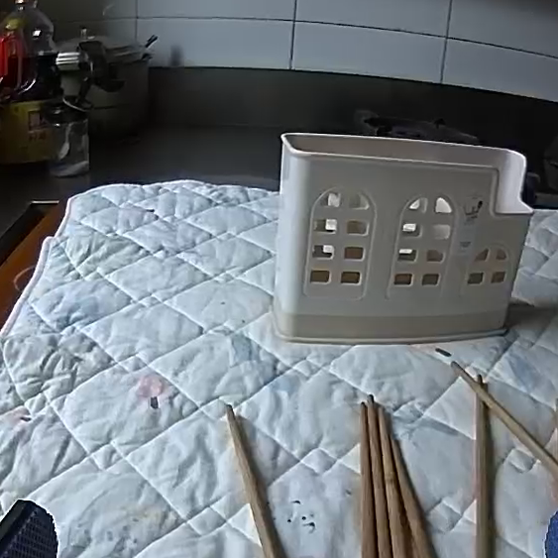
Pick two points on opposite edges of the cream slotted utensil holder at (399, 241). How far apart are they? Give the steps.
Physical size ~ 16.1 cm
Edges: (398, 342), (407, 140)
Size in pixels = sqrt((407 - 398)**2 + (342 - 140)**2) = 202 px
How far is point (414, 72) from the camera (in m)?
1.25
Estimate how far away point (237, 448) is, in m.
0.35
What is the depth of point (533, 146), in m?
1.32
